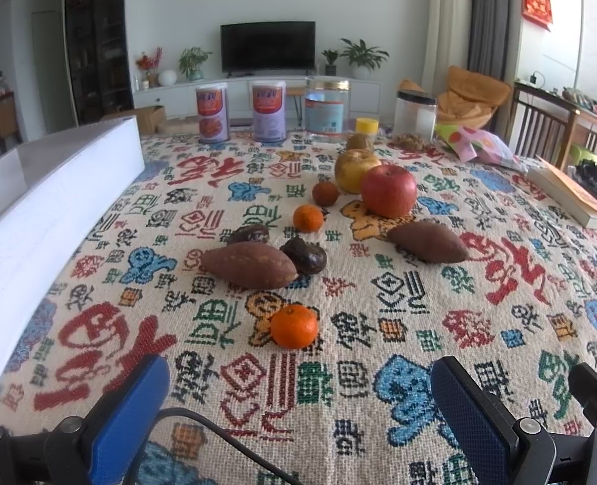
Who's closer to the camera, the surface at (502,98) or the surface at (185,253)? The surface at (185,253).
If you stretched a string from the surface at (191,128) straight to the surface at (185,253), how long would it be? 2.56 m.
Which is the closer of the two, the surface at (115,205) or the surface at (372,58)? The surface at (115,205).
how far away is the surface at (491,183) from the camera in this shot 0.49 m.
